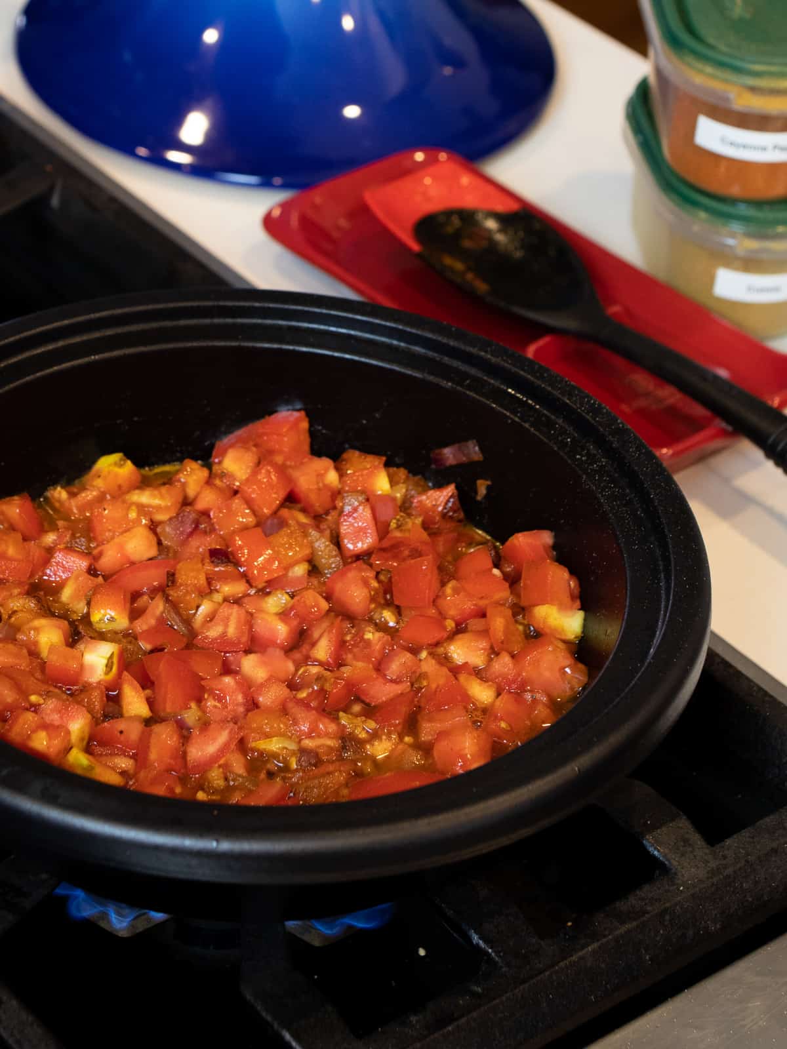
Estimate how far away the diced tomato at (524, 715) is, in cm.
48.3
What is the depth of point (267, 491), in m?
0.547
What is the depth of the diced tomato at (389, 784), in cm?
45.4
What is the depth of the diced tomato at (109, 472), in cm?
55.6
